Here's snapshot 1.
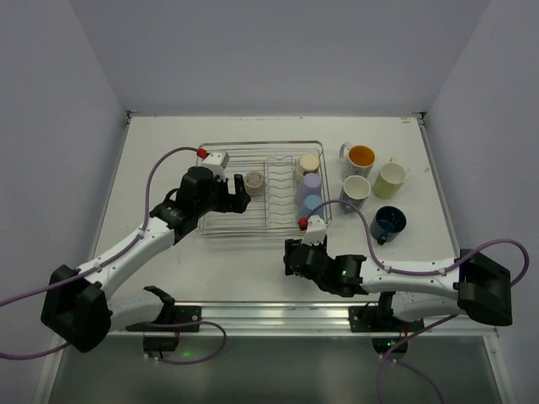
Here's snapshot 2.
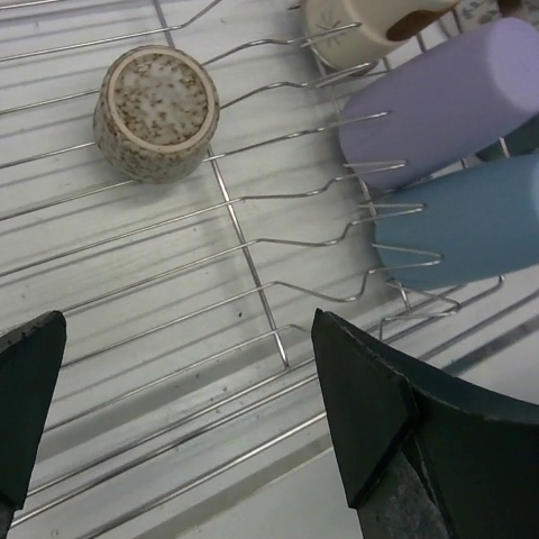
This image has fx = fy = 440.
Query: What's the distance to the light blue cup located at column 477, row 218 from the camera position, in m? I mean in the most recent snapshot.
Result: I'd estimate 0.244 m.
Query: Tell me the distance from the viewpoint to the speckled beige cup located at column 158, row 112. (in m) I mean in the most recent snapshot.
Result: Approximately 0.236 m.
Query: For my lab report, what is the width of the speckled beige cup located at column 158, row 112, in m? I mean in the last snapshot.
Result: About 0.063 m.
